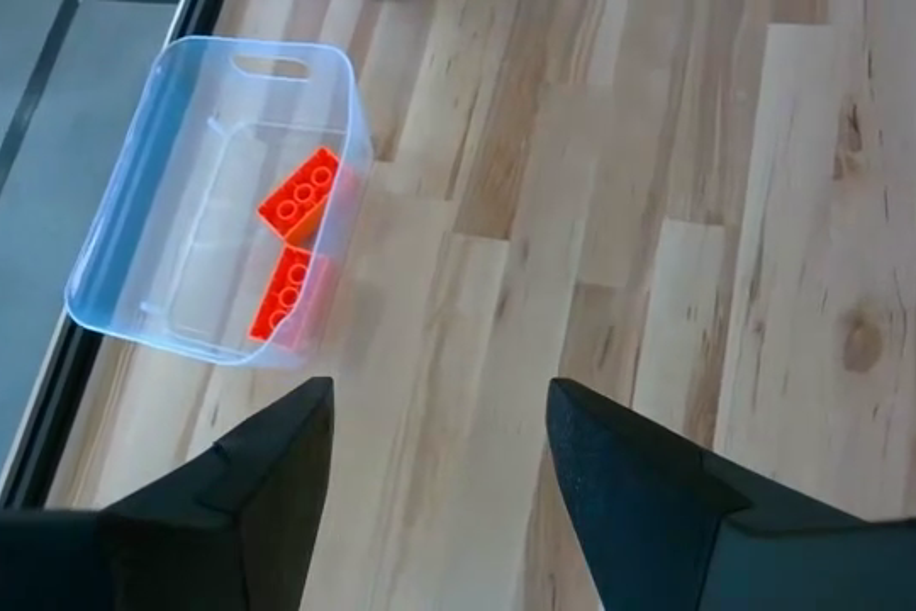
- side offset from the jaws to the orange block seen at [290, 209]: Left: 83 millimetres
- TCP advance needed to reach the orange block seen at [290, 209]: 272 millimetres
